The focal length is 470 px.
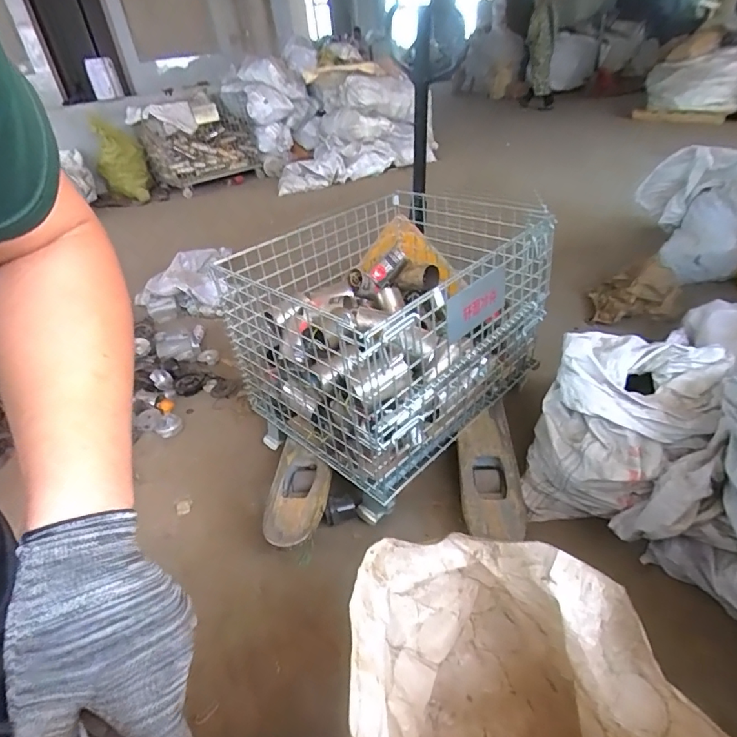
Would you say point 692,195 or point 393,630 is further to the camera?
point 692,195

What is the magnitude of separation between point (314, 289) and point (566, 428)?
0.862m

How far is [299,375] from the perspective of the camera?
1212mm

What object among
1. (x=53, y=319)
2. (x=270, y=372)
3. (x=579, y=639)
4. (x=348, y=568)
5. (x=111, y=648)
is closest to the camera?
(x=111, y=648)

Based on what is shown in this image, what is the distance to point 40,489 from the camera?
0.932 feet

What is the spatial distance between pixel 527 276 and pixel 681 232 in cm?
121.3

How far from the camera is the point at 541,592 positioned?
1.728 feet

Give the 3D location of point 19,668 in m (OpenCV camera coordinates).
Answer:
(-0.172, 0.148, 0.233)

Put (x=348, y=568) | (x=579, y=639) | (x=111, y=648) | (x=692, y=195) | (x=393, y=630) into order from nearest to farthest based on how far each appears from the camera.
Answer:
1. (x=111, y=648)
2. (x=579, y=639)
3. (x=393, y=630)
4. (x=348, y=568)
5. (x=692, y=195)

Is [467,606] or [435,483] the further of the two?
[435,483]

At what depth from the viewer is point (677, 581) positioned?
42.31 inches

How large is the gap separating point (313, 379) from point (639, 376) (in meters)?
0.817

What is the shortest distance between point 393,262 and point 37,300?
1318 mm

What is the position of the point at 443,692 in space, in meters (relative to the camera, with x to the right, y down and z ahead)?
(0.106, 0.456, 0.663)

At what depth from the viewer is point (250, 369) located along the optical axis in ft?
4.564

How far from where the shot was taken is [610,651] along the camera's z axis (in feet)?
1.570

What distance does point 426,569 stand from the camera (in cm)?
61.2

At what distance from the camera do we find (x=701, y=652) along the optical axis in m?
1.026

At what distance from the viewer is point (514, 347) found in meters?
1.418

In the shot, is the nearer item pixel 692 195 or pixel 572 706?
pixel 572 706

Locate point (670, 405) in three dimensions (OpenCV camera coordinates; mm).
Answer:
(689, 85, 1076)

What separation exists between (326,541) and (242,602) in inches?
9.81

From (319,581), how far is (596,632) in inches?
32.39
